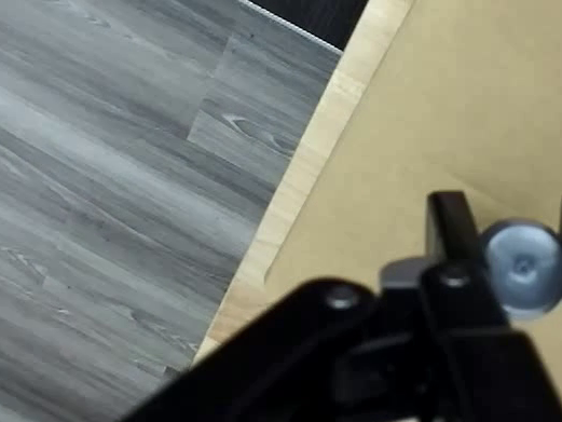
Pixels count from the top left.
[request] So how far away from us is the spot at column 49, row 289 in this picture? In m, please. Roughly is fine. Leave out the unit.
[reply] 1.6
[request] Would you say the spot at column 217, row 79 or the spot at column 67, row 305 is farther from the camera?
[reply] spot at column 67, row 305
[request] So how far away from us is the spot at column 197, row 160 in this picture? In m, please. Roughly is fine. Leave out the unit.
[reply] 1.4
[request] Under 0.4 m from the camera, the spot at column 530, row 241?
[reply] yes
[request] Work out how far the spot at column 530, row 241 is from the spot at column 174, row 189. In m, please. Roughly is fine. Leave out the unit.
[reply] 1.3
